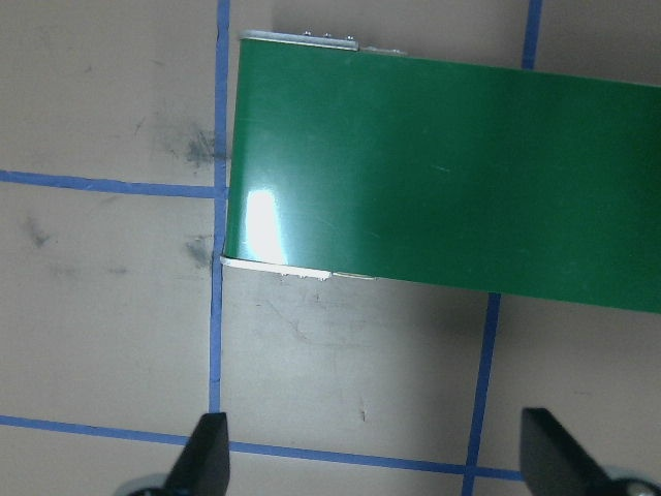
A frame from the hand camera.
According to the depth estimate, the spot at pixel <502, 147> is 0.320 m from the camera.
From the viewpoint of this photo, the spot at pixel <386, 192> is 0.329 m away.
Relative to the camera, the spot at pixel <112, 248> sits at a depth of 0.422 m.
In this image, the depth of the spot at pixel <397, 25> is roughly 0.374 m.
